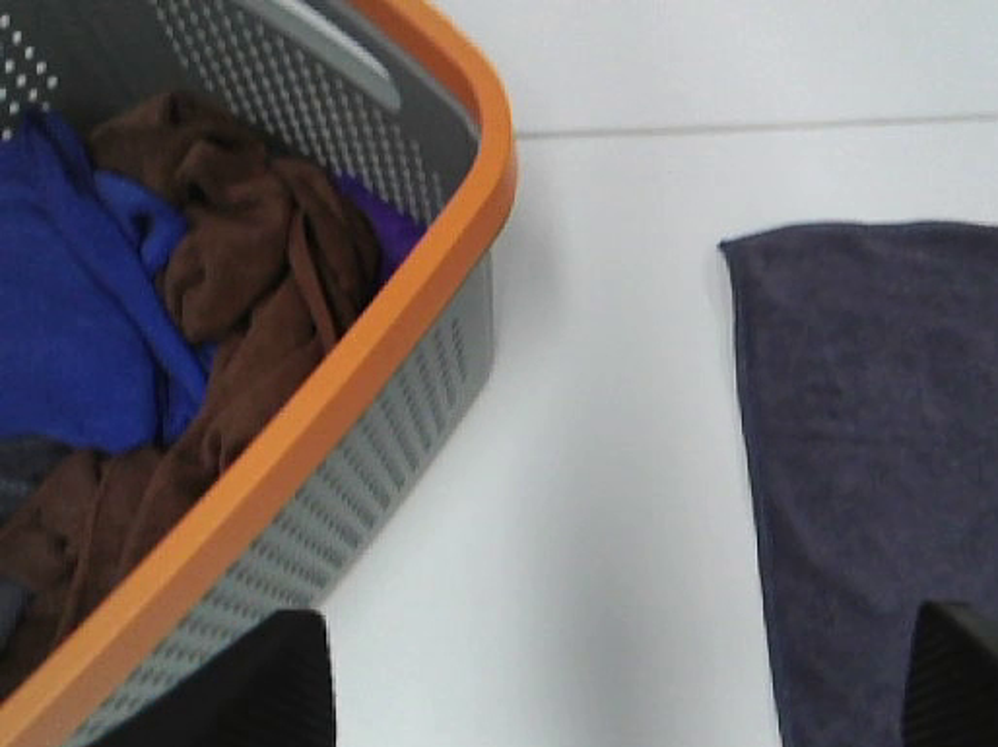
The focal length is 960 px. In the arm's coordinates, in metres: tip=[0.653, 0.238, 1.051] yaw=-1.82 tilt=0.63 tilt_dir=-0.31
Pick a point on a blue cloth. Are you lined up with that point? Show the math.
Blue cloth: at (101, 373)
Where the gripper would land if it went straight down: (570, 684)
Offset right in the image: about -0.190 m
Offset up in the image: about 0.119 m
Image right, in the arm's axes = (cos(yaw), sin(yaw)) = (cos(-1.82), sin(-1.82)) = (-0.247, -0.969)
Image up, in the arm's axes = (-sin(yaw), cos(yaw)) = (0.969, -0.247)
Move = offset right * image right + offset up * image up = -0.190 * (-0.247, -0.969) + 0.119 * (0.969, -0.247) = (0.162, 0.155) m
Goal = tip + move = (0.653, 0.238) + (0.162, 0.155) = (0.815, 0.393) m
Length of the move = sqrt(0.162^2 + 0.155^2) = 0.224 m
Lined up (within 0.02 m)? 0.224 >= 0.02, so no
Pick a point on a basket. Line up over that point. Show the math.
Basket: at (369, 88)
Where the gripper would land if it went straight down: (570, 684)
Offset right in the image: about -0.083 m
Offset up in the image: about 0.219 m
Image right, in the arm's axes = (cos(yaw), sin(yaw)) = (cos(-1.82), sin(-1.82)) = (-0.247, -0.969)
Image up, in the arm's axes = (-sin(yaw), cos(yaw)) = (0.969, -0.247)
Move = offset right * image right + offset up * image up = -0.083 * (-0.247, -0.969) + 0.219 * (0.969, -0.247) = (0.233, 0.026) m
Goal = tip + move = (0.653, 0.238) + (0.233, 0.026) = (0.886, 0.264) m
Length of the move = sqrt(0.233^2 + 0.026^2) = 0.234 m
Lined up already (within 0.02 m)? 0.234 >= 0.02, so no
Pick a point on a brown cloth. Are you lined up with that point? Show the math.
Brown cloth: at (268, 276)
Where the gripper would land if it went straight down: (570, 684)
Offset right in the image: about -0.129 m
Offset up in the image: about 0.161 m
Image right, in the arm's axes = (cos(yaw), sin(yaw)) = (cos(-1.82), sin(-1.82)) = (-0.247, -0.969)
Image up, in the arm's axes = (-sin(yaw), cos(yaw)) = (0.969, -0.247)
Move = offset right * image right + offset up * image up = -0.129 * (-0.247, -0.969) + 0.161 * (0.969, -0.247) = (0.188, 0.085) m
Goal = tip + move = (0.653, 0.238) + (0.188, 0.085) = (0.841, 0.323) m
Length of the move = sqrt(0.188^2 + 0.085^2) = 0.206 m
Lined up (within 0.02 m)? 0.206 >= 0.02, so no
